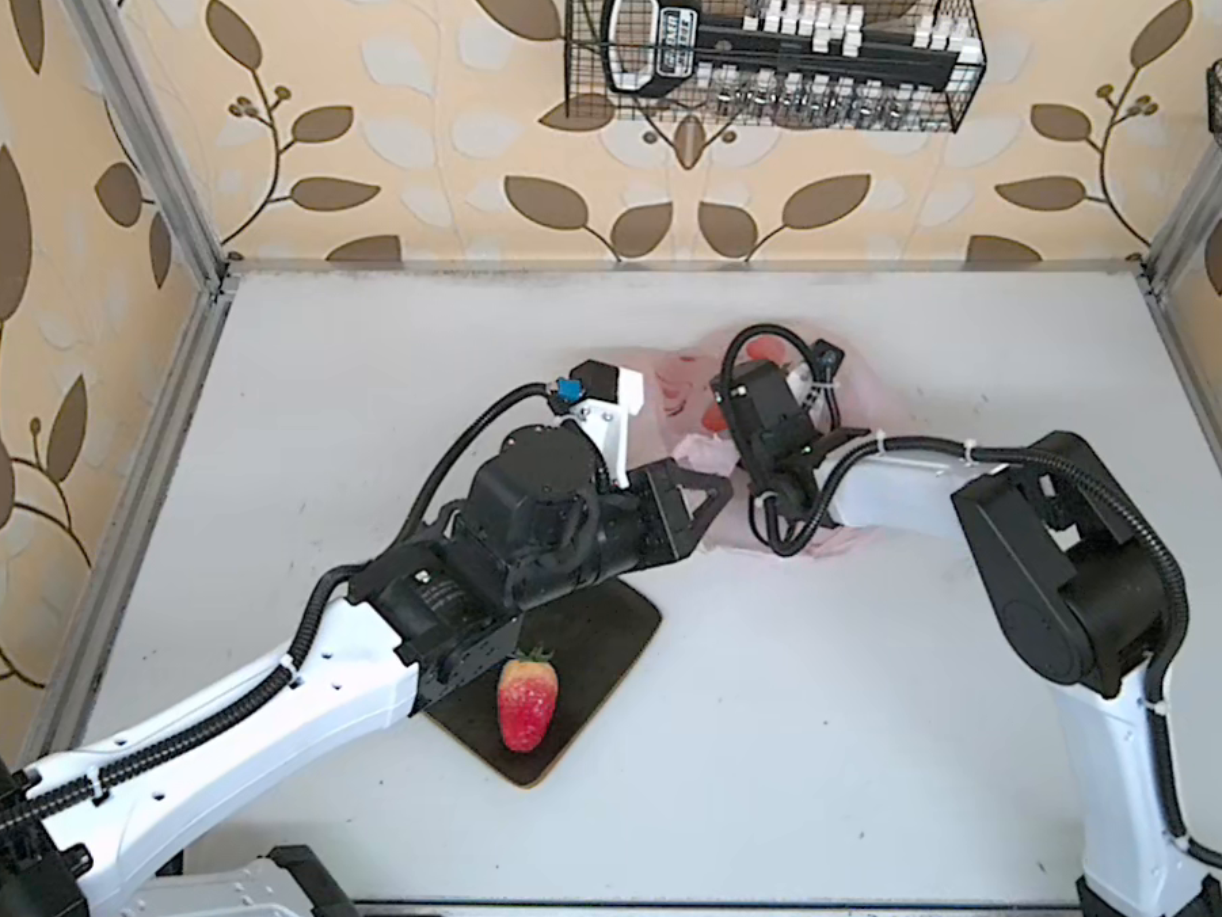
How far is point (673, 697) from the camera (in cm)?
89.7
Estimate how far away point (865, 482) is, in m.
0.71
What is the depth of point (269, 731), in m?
0.48
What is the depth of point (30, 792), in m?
0.43
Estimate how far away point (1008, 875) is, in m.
0.81
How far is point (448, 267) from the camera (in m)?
1.25
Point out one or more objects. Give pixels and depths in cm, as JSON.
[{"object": "red fake strawberry", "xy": [529, 684], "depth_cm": 84.9}, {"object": "black tool set in basket", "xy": [658, 38], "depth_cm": 86.0}]
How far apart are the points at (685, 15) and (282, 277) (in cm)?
64.4
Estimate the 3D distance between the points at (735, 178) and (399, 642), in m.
0.77
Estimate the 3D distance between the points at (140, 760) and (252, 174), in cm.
85.8
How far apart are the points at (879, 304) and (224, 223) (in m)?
0.81
